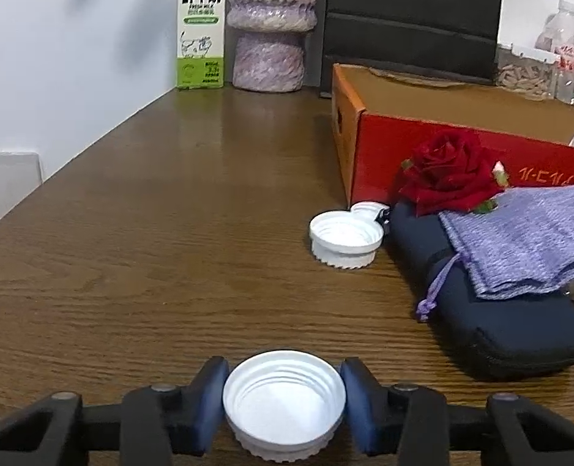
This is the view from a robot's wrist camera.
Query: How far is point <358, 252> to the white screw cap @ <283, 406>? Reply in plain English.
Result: I get 12 centimeters.
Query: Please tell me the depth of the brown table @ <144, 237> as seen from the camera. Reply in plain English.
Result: Its depth is about 27 centimeters.
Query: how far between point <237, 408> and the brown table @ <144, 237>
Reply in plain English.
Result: Straight line: 16 centimeters.
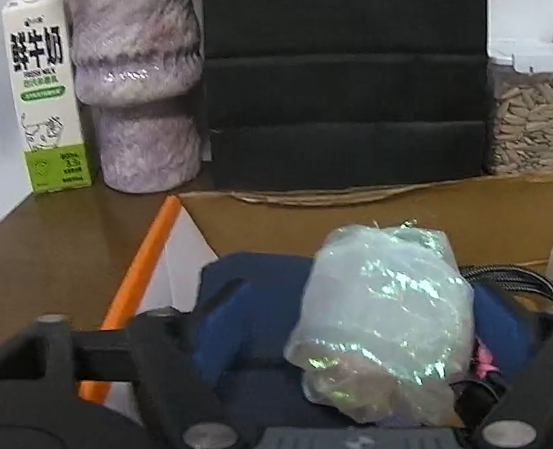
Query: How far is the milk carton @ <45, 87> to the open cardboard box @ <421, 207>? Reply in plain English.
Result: I get 40 centimeters.
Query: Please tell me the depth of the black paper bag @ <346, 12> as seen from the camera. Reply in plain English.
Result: Its depth is about 41 centimeters.
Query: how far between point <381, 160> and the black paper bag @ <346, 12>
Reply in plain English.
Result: Straight line: 14 centimeters.
